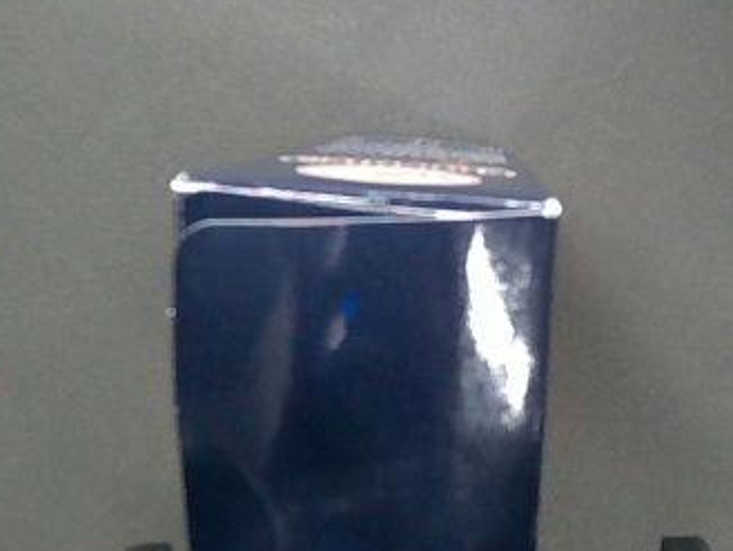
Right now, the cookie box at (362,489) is 6cm from the gripper tips.
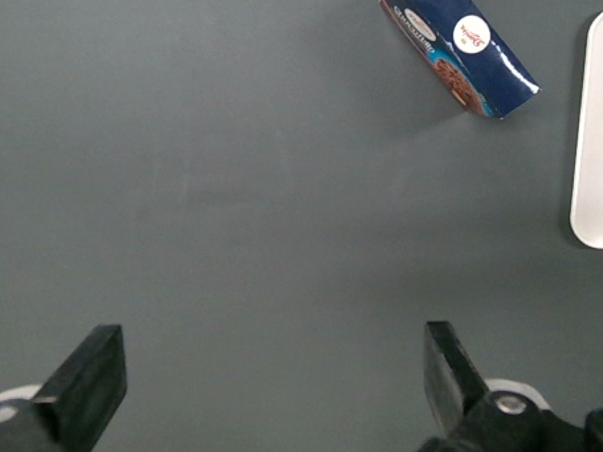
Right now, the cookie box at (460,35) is 36cm from the gripper tips.
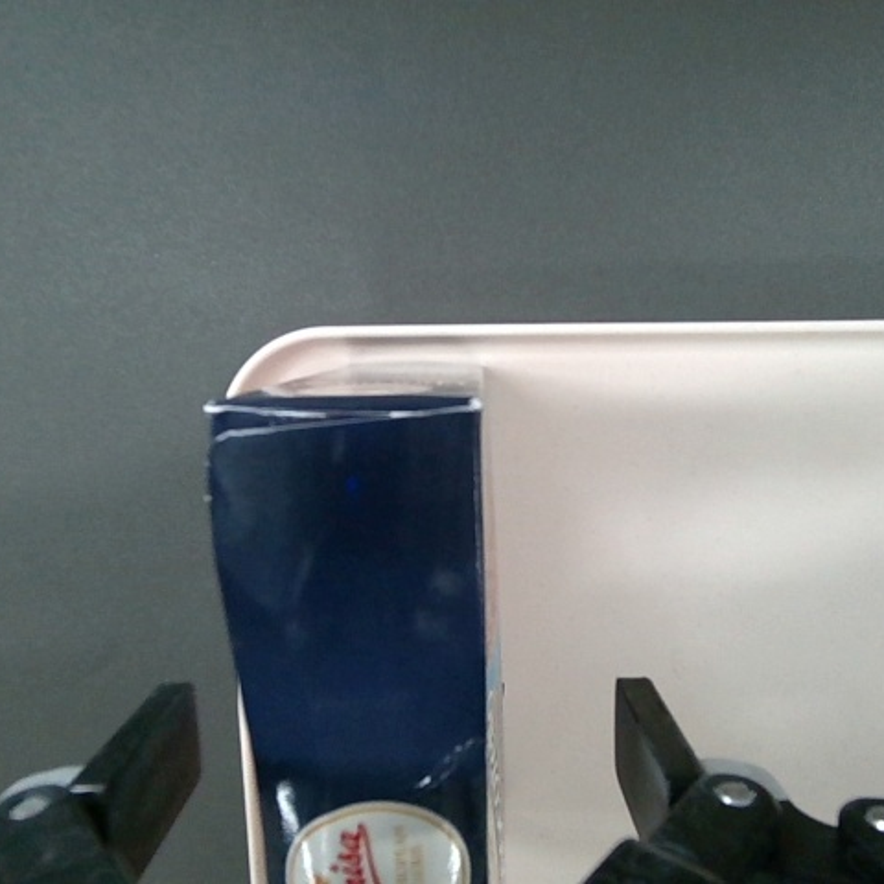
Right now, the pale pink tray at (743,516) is 13cm from the gripper tips.
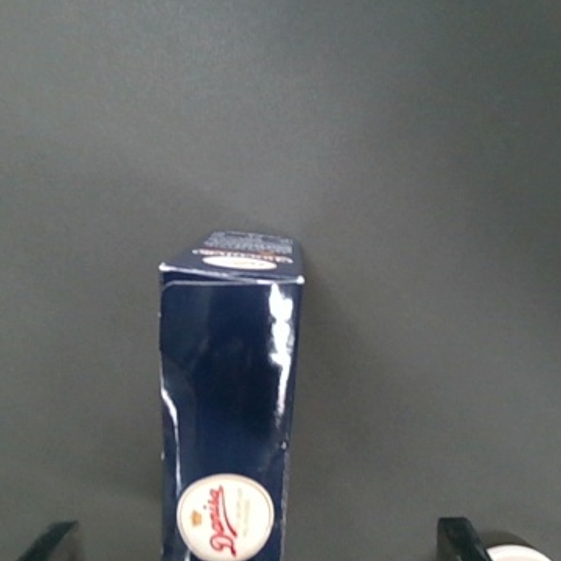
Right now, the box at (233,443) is 2cm from the gripper tips.
